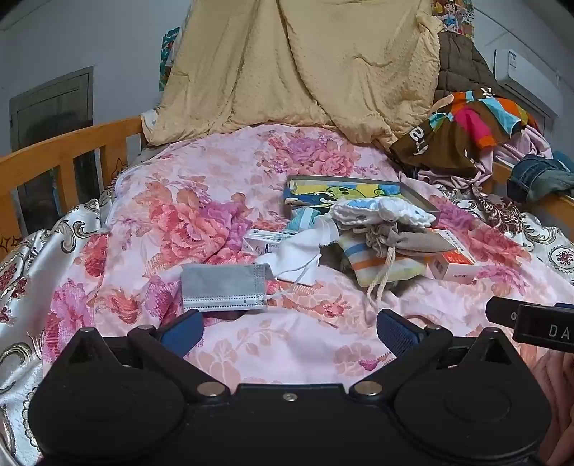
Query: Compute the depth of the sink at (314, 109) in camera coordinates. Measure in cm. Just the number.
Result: Not in view
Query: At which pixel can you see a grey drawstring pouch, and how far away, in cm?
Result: (405, 238), 33cm
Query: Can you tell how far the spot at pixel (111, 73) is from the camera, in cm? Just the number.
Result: 104
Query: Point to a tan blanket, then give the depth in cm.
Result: (298, 68), 97cm
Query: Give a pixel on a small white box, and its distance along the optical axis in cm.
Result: (266, 238), 41cm
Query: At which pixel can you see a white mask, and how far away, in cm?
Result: (298, 256), 37cm
